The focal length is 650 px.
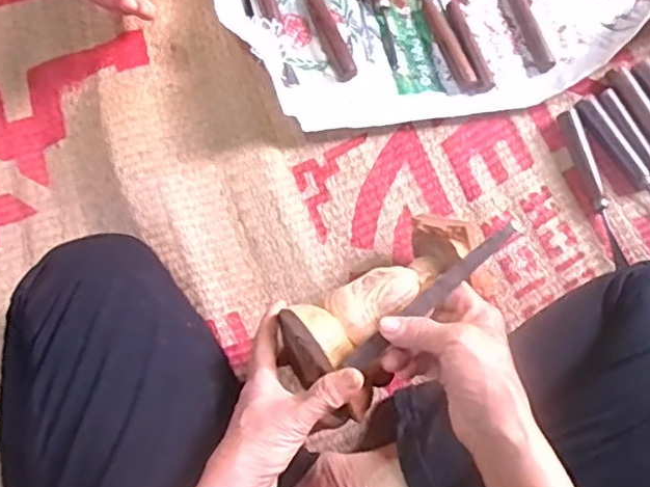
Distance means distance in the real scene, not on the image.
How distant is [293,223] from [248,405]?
22.2 cm

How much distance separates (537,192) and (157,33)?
436 mm

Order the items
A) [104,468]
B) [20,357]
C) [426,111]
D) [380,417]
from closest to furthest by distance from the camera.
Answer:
[104,468] → [20,357] → [380,417] → [426,111]

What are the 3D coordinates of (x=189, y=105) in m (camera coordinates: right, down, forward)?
(-0.138, -0.143, 0.670)

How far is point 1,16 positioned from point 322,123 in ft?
1.27

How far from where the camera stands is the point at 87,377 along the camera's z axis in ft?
1.59

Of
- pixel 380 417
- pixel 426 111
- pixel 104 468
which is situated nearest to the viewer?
pixel 104 468

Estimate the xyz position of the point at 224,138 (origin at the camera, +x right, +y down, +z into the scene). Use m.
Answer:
(-0.100, -0.107, 0.660)

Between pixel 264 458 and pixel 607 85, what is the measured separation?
19.19 inches

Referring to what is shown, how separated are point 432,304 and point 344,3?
37.8 centimetres

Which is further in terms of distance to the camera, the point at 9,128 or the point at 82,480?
the point at 9,128

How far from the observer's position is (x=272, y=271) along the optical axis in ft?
2.10

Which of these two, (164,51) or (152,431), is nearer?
(152,431)

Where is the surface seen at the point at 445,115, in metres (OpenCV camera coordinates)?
(0.125, -0.132, 0.650)

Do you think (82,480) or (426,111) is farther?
(426,111)

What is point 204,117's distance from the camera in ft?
2.19

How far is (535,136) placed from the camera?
2.092 ft

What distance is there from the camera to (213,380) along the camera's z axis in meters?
0.51

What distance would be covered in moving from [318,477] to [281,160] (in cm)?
29.9

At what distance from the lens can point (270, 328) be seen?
1.731 feet

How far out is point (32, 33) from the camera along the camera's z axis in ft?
2.34

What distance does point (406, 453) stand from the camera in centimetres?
53.4

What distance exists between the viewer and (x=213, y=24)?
0.69m
